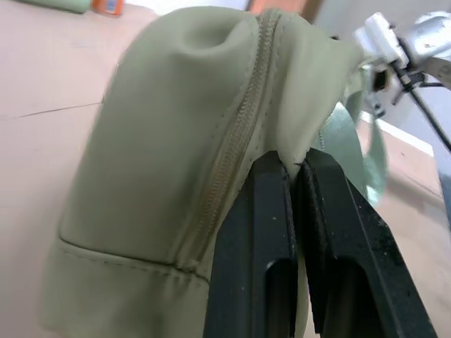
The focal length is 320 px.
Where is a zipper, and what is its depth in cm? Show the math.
Location: (198, 235)
Edge pixels: (189, 268), (278, 9)
Size in pixels = √((278 - 189)² + (268 - 9)²) = 274 px
Real size ≈ 8.7 cm
Distance = focal length · real size / size in pixels = 320 · 8.7 / 274 = 10.2 cm
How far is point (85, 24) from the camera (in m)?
0.55
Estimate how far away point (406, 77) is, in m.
0.36
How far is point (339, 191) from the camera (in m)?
0.07
